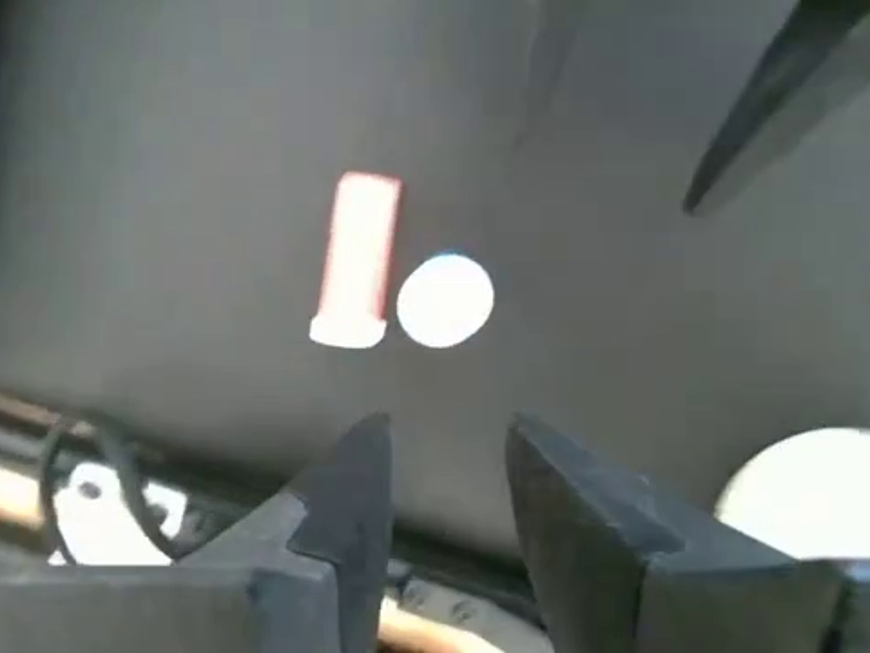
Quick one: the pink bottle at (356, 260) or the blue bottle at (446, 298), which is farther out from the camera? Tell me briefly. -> The more distant is the pink bottle.
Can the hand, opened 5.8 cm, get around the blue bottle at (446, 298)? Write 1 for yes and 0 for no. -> 1
